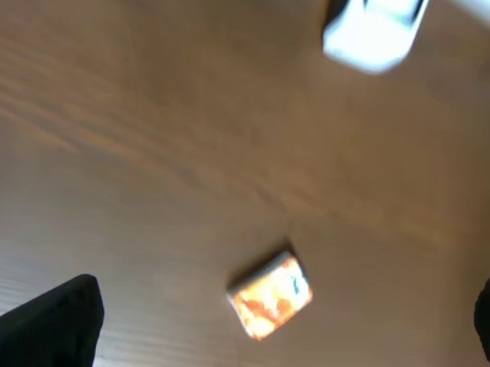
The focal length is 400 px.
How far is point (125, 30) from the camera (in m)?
0.359
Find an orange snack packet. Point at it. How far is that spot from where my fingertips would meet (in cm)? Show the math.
Where the fingertips would meet: at (283, 298), depth ≈ 9.5 cm
Orange snack packet: at (272, 297), depth ≈ 38.4 cm
Forward = object depth - fingertip depth = 38.4 - 9.5 = 28.9 cm
Right of the fingertips ≈ -1.3 cm
Down from the fingertips ≈ 10.1 cm
Total distance = √(forward² + right² + down²) = √(28.9² + (-1.3)² + 10.1²) = 30.6 cm
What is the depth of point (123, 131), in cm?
35.5
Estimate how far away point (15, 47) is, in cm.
32.1
